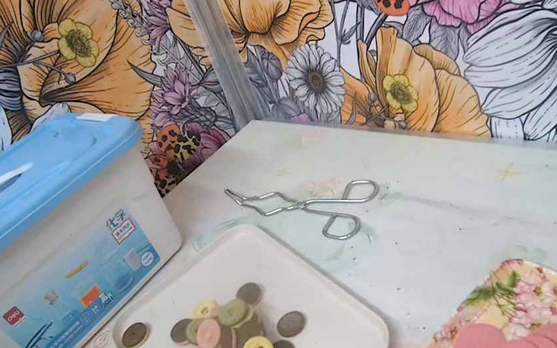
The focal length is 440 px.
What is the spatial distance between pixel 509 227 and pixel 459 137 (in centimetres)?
21.6

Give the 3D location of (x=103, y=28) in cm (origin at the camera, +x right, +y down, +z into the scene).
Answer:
(-27.4, -21.0, 76.5)

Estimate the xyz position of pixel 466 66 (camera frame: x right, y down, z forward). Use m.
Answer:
(0.251, -0.130, 0.590)

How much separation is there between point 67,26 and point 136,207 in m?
0.316

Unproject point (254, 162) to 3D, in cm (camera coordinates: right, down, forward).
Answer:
(-3.7, -1.3, 76.2)

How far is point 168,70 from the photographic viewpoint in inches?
33.32

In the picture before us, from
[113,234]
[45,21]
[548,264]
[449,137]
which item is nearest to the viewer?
[548,264]

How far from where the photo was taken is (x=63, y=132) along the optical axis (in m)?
0.636

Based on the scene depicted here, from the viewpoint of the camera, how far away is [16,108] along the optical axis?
695 mm

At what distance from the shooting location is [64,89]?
2.411ft

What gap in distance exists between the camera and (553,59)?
511 millimetres

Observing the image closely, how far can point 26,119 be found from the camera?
0.703 metres

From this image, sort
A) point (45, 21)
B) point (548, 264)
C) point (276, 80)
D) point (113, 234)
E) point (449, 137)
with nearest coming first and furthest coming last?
point (548, 264) → point (113, 234) → point (449, 137) → point (45, 21) → point (276, 80)

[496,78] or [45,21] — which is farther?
[45,21]

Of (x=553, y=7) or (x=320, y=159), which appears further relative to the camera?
(x=320, y=159)

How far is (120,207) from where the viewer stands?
0.564m

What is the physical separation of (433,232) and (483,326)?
0.136 metres

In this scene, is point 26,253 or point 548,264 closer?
point 548,264

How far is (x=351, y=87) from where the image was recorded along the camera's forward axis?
74.5cm

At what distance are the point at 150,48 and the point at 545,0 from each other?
0.610m

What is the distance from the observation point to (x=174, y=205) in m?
0.745

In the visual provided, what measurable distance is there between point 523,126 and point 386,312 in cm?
32.3

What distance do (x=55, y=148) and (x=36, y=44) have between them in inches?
7.69
